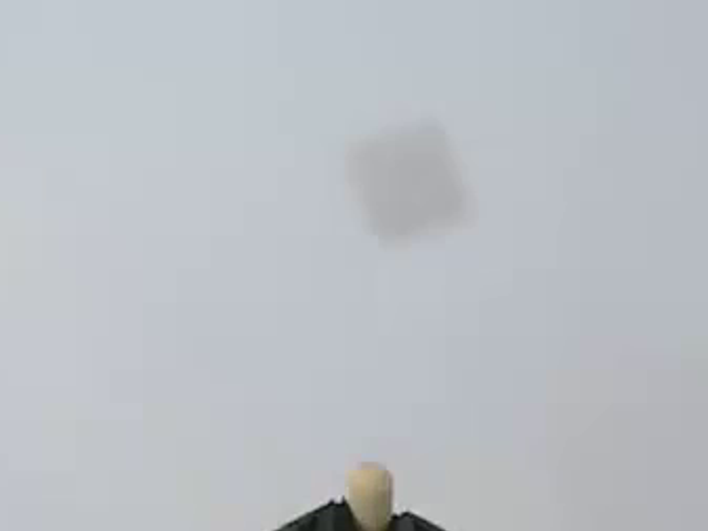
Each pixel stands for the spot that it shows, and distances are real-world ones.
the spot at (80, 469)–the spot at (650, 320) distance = 33 cm
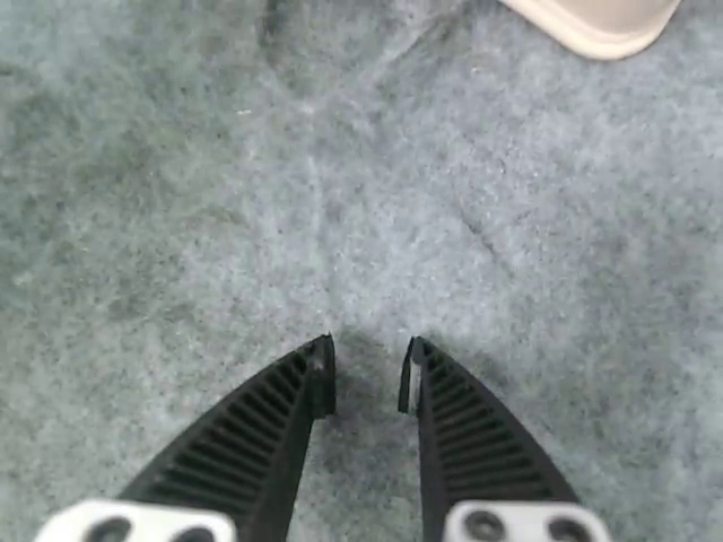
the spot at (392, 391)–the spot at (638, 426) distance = 6 cm
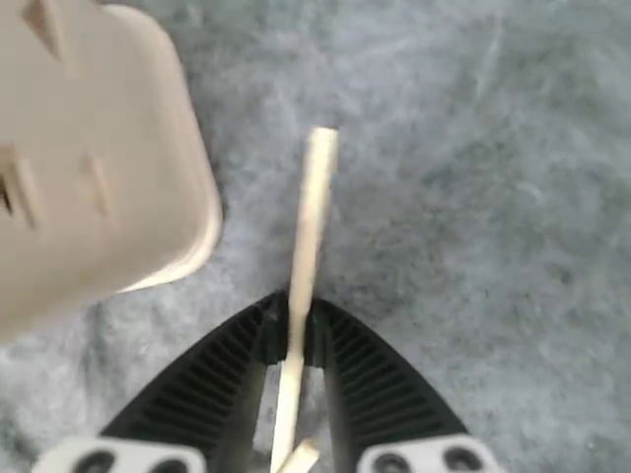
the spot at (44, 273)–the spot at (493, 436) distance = 11 cm
